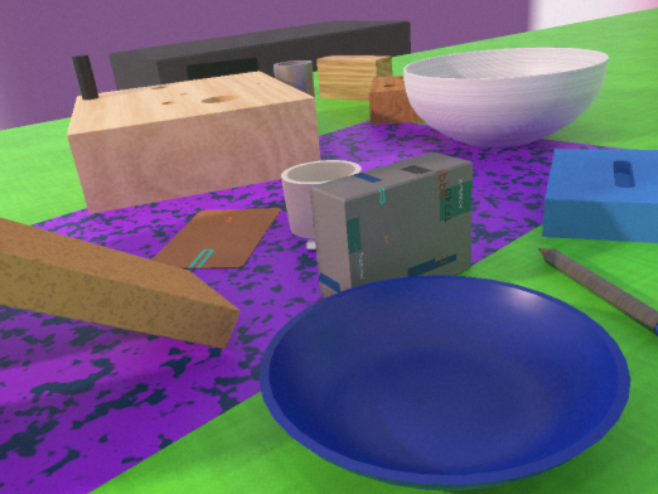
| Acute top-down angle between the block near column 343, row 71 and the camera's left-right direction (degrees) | 42 |
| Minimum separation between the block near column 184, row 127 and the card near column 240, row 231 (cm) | 4 |
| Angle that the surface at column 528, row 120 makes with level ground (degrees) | 56 |
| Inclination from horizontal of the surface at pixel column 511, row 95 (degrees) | 84 |
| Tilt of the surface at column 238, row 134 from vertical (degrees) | 0 |
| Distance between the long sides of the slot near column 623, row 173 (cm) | 1 |
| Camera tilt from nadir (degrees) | 67 |
